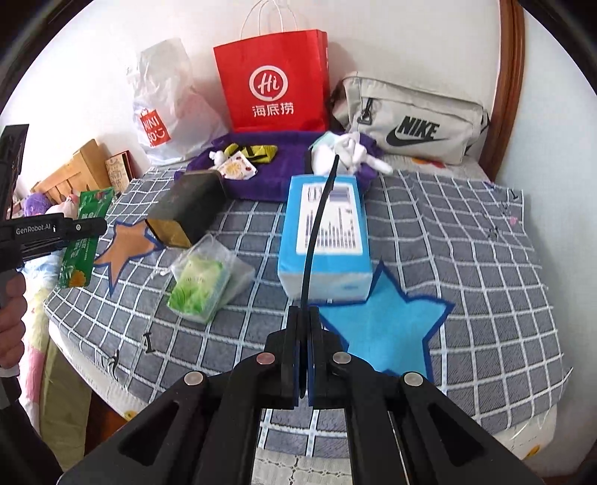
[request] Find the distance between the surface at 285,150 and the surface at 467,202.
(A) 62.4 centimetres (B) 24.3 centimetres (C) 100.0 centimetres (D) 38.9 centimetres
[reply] (D) 38.9 centimetres
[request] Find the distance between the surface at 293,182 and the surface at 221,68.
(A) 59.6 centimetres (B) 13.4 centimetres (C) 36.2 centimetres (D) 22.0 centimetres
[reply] (C) 36.2 centimetres
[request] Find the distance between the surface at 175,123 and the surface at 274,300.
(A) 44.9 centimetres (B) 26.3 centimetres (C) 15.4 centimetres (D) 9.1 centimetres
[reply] (A) 44.9 centimetres
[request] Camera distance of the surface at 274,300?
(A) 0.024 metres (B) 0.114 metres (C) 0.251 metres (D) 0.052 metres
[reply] (C) 0.251 metres
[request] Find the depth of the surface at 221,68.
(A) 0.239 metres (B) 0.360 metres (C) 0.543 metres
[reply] (B) 0.360 metres
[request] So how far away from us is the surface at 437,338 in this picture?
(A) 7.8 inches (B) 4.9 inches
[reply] (A) 7.8 inches
